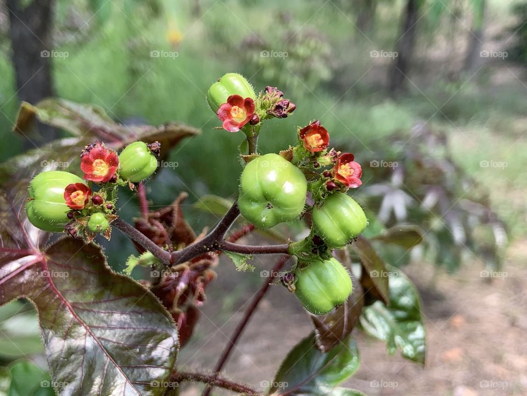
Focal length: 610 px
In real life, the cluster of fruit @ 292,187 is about 3.8 cm long.
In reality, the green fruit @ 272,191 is 1.1 cm wide.
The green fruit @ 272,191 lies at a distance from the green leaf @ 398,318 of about 7.7 cm.
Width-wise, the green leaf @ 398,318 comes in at 1.5 cm.
